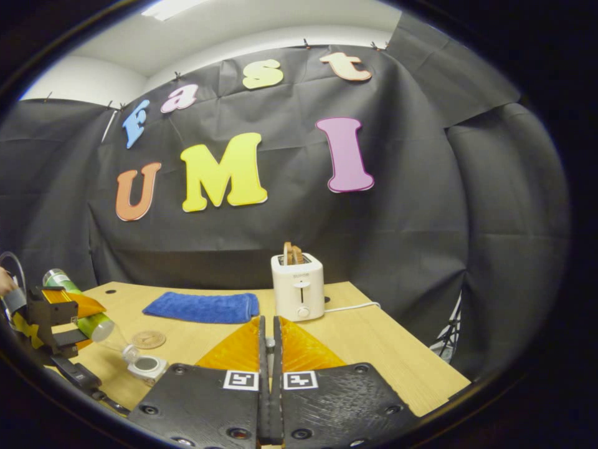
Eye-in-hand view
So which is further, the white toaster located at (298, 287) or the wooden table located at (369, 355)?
The white toaster.

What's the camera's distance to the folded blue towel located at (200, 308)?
48 cm.

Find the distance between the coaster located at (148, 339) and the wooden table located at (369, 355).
47 cm.

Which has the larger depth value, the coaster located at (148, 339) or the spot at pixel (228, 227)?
The spot at pixel (228, 227).

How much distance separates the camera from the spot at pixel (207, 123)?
70 cm.

